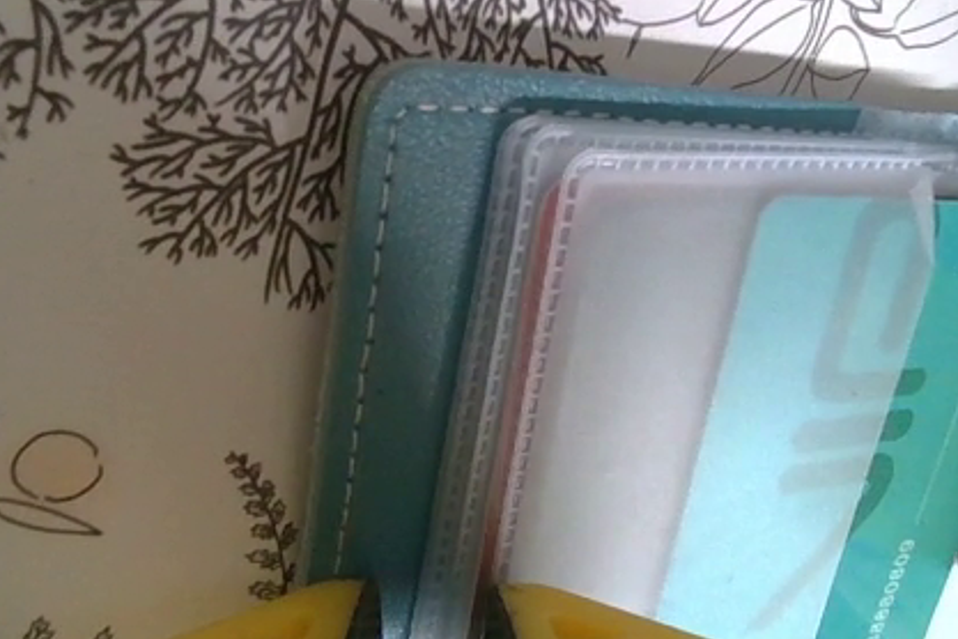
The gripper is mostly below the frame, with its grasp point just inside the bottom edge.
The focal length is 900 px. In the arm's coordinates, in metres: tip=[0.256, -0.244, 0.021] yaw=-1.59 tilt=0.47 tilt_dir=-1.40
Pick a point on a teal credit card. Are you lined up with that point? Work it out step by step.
Teal credit card: pixel (929, 410)
Where the gripper would land: (436, 623)
Offset right in the image ≈ 0.065 m
Offset up in the image ≈ 0.012 m
Image right, in the arm's axes = (cos(yaw), sin(yaw)) = (cos(-1.59), sin(-1.59)) = (-0.019, -1.000)
Image up, in the arm's axes = (-sin(yaw), cos(yaw)) = (1.000, -0.019)
Move = offset right × image right + offset up × image up = 0.065 × (-0.019, -1.000) + 0.012 × (1.000, -0.019) = (0.011, -0.065) m
Goal = tip + move = (0.256, -0.244) + (0.011, -0.065) = (0.267, -0.309) m
Distance to move = √(0.011² + (-0.065)²) = 0.066 m
Lined up (within 0.02 m)? 0.066 ≥ 0.02, so no
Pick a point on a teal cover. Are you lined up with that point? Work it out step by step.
Teal cover: pixel (361, 318)
Where the gripper would land: (436, 623)
Offset right in the image ≈ -0.006 m
Offset up in the image ≈ 0.035 m
Image right, in the arm's axes = (cos(yaw), sin(yaw)) = (cos(-1.59), sin(-1.59)) = (-0.019, -1.000)
Image up, in the arm's axes = (-sin(yaw), cos(yaw)) = (1.000, -0.019)
Move = offset right × image right + offset up × image up = -0.006 × (-0.019, -1.000) + 0.035 × (1.000, -0.019) = (0.035, 0.005) m
Goal = tip + move = (0.256, -0.244) + (0.035, 0.005) = (0.291, -0.239) m
Distance to move = √(0.035² + 0.005²) = 0.035 m
Lined up (within 0.02 m)? 0.035 ≥ 0.02, so no
